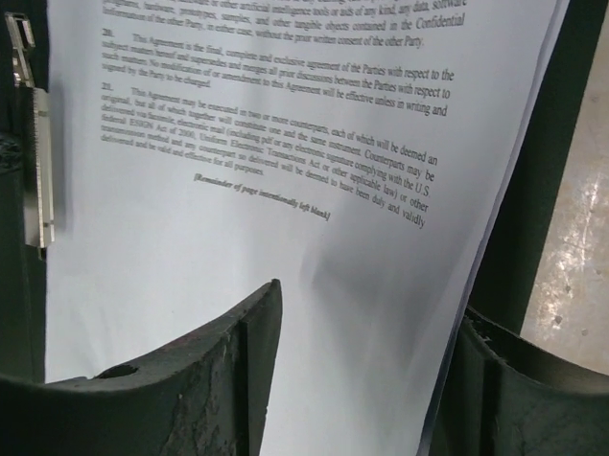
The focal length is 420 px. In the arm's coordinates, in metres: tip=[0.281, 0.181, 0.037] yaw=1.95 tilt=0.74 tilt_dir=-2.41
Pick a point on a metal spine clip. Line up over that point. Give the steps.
Metal spine clip: at (34, 107)
Where the gripper would land: (358, 284)
Gap right in the picture ≈ -0.146 m
Gap up in the picture ≈ 0.067 m
Picture right, in the arm's axes = (cos(yaw), sin(yaw)) = (cos(1.95), sin(1.95)) = (-0.370, 0.929)
Picture up, in the arm's axes = (-sin(yaw), cos(yaw)) = (-0.929, -0.370)
Move = gap right · picture right + gap up · picture up = -0.146 · (-0.370, 0.929) + 0.067 · (-0.929, -0.370) = (-0.008, -0.160) m
Target = tip + move = (0.281, 0.181) + (-0.008, -0.160) = (0.273, 0.021) m
Length of the move = √((-0.008)² + (-0.160)²) = 0.160 m
Lined up before moving (within 0.02 m)? 0.160 ≥ 0.02, so no
